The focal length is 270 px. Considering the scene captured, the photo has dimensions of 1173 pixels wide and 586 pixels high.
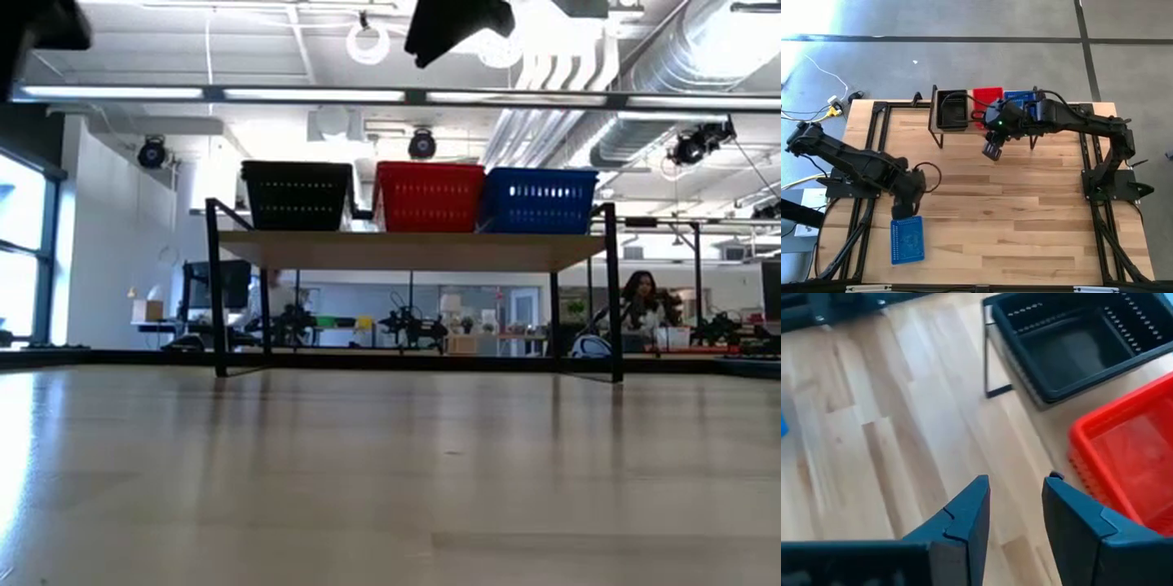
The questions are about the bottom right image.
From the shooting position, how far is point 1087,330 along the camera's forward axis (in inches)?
12.00

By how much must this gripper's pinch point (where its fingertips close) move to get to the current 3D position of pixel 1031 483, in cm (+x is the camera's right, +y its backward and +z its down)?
(6.6, -29.3, 4.9)

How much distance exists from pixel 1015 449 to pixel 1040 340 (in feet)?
0.59

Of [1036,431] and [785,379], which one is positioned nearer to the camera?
[1036,431]

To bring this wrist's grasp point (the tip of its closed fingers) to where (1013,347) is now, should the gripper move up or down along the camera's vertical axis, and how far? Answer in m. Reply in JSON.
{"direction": "up", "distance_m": 0.103}

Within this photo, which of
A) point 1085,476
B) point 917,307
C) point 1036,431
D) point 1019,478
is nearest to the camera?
point 1085,476

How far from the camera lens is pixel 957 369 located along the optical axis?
465mm

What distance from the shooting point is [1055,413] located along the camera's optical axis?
27.7cm

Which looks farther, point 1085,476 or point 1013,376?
point 1013,376

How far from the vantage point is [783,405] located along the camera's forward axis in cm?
43.8

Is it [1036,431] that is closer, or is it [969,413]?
[1036,431]

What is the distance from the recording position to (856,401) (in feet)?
1.45

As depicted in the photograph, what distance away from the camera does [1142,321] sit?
10.66 inches

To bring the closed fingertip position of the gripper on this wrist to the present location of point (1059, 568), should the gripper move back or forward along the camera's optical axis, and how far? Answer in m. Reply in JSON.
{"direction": "back", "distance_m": 0.024}

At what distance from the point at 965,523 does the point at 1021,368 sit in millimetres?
204

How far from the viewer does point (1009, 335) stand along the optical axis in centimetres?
24.3

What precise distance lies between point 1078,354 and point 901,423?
0.28 m

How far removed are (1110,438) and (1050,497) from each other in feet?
0.67

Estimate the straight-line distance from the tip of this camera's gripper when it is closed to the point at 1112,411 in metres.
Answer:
0.15

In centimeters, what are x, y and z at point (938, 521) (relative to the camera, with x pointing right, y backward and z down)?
(-0.9, -6.7, 2.1)

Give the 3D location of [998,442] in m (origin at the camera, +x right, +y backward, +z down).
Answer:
(0.034, -0.422, 0.005)

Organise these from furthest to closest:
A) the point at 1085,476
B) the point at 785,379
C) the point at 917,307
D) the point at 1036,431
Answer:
the point at 917,307
the point at 785,379
the point at 1036,431
the point at 1085,476

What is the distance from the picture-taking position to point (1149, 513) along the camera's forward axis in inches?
9.54

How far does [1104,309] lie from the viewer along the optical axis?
31.1cm

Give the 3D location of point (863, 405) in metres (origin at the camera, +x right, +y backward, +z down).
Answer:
(-0.184, -0.440, -0.055)

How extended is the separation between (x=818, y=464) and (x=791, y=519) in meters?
0.08

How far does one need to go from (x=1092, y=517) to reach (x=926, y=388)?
0.41m
